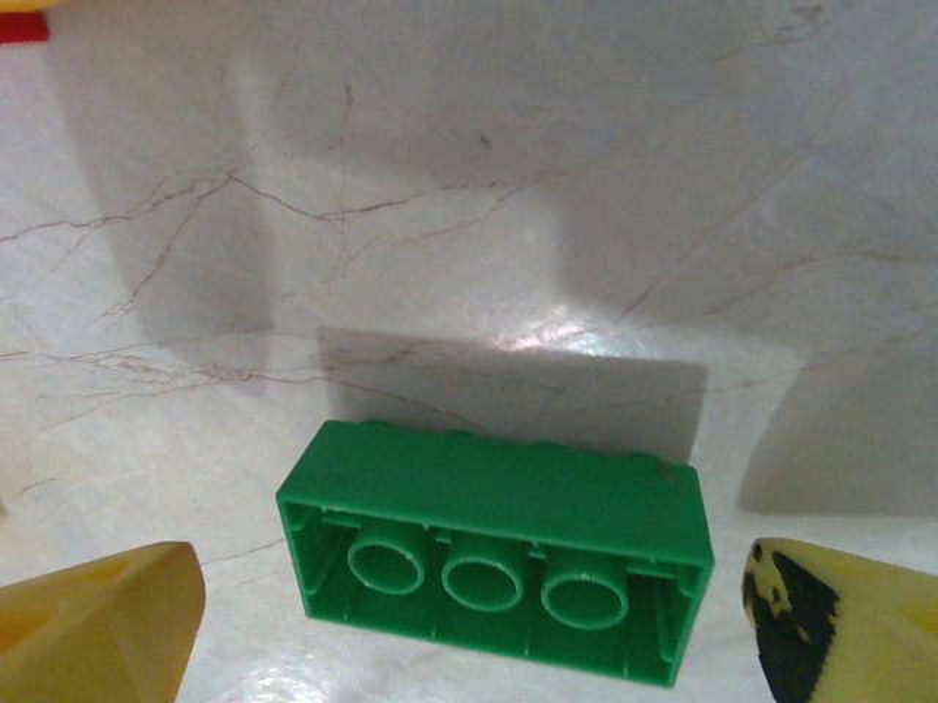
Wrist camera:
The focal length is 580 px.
Q1. Find the small red square in the camera frame (x right, y down, z forward) and report its coordinates in millimetres.
A1. (-60, -46, 80)

